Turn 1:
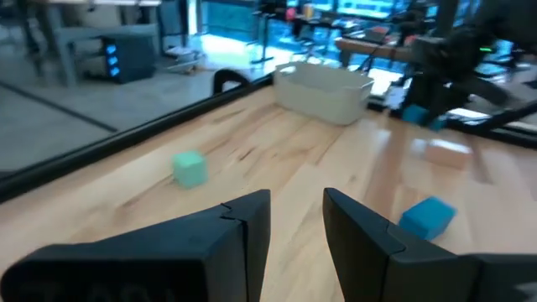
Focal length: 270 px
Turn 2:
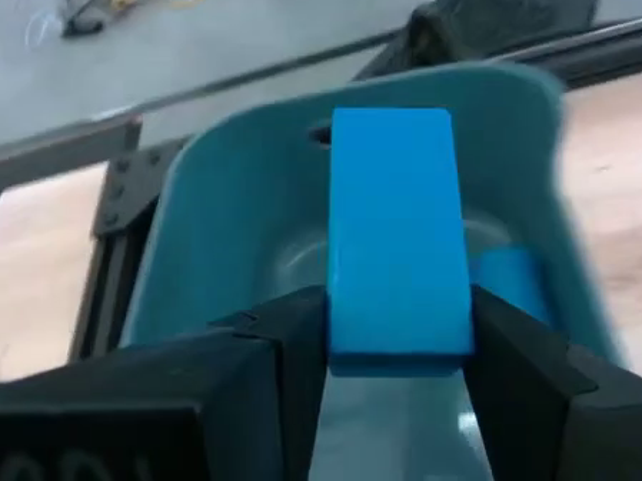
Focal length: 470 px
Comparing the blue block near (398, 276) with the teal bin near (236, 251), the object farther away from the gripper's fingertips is the teal bin.
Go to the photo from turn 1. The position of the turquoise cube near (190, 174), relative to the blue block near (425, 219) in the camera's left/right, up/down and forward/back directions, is 25.2 cm to the left, 4.1 cm up and 5.2 cm forward.
